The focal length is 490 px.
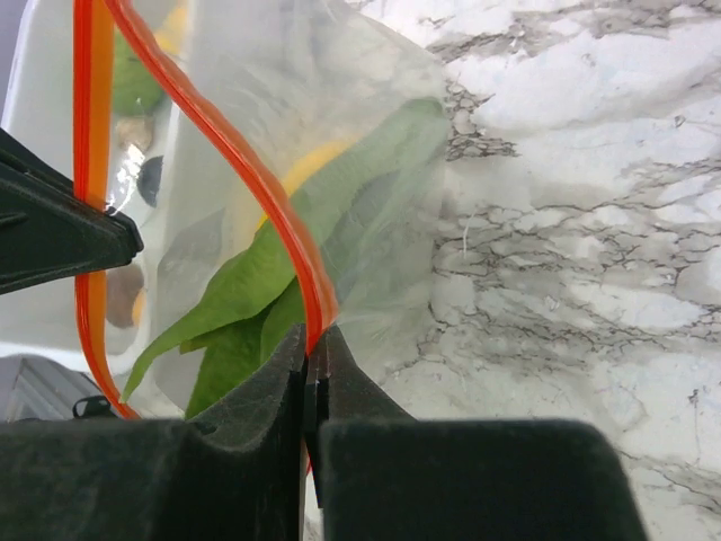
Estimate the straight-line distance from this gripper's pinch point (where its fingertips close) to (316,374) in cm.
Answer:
4.7

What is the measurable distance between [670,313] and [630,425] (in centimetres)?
7.5

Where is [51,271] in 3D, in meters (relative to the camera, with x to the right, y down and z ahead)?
(-0.108, 0.000, 0.164)

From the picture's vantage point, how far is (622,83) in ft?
1.156

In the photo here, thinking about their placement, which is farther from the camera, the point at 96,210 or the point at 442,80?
the point at 442,80

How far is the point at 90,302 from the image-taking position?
7.09 inches

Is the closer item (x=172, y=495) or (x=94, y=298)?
(x=172, y=495)

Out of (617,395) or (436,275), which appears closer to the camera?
(617,395)

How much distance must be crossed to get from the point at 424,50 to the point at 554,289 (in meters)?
0.242

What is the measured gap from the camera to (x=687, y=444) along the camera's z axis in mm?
299

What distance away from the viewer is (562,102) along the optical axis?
371 mm

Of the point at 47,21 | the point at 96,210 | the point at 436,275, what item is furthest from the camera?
the point at 47,21

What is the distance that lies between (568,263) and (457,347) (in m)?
0.100

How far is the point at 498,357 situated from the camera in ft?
1.187

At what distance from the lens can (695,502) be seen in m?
0.292

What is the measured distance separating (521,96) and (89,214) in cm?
33.6

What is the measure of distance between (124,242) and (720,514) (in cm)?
34.6

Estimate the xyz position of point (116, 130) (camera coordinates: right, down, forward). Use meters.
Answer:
(-0.306, -0.176, 0.595)

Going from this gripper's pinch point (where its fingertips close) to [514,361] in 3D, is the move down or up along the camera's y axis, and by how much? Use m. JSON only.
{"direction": "down", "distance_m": 0.046}

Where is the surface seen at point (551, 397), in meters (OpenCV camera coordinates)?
(0.130, 0.087, 0.340)

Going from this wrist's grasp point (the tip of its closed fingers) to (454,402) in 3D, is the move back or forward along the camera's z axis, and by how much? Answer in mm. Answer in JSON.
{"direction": "forward", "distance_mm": 224}

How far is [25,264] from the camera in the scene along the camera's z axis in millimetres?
164

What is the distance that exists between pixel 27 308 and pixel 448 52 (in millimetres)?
516

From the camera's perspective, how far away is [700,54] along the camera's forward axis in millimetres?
332

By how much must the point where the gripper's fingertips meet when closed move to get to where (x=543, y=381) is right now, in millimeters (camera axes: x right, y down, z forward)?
(141, 58, 196)

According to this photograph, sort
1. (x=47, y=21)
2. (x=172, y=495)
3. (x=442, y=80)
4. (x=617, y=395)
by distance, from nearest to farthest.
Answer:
(x=172, y=495), (x=617, y=395), (x=442, y=80), (x=47, y=21)

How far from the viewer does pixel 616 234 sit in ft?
1.107
